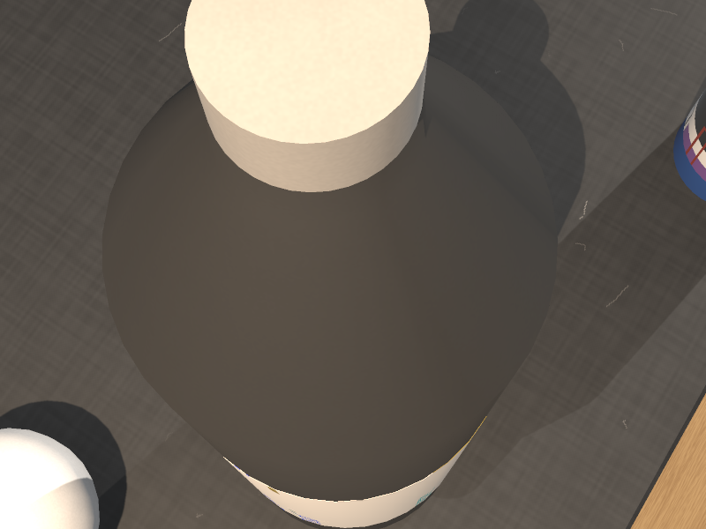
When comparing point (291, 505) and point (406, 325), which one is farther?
point (291, 505)

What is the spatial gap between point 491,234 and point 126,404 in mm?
286

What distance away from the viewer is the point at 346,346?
0.550 ft

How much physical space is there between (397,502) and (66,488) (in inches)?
5.16

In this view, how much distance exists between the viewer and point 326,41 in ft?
0.421

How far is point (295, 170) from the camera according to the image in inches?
5.22

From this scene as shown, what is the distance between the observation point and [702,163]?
0.432 metres

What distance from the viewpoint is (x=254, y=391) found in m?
0.178

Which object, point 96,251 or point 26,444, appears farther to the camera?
point 96,251

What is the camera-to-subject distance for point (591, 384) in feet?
1.407

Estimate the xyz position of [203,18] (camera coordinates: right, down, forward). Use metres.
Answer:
(-0.018, -0.030, 0.129)

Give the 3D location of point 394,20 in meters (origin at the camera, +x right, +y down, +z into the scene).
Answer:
(0.005, -0.030, 0.129)

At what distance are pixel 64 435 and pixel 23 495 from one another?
0.228 feet

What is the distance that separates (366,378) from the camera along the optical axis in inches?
6.85

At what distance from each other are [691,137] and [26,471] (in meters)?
0.289

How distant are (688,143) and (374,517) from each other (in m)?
0.212

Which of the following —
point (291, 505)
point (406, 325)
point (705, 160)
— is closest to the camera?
point (406, 325)

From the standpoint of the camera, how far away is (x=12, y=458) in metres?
0.364

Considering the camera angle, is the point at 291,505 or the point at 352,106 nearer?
the point at 352,106

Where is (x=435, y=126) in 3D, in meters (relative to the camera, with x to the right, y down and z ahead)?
(0.012, -0.020, 0.156)

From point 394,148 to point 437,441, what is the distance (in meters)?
0.075

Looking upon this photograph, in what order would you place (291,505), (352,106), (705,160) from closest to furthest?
(352,106) → (291,505) → (705,160)

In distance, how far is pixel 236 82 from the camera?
12.7 cm
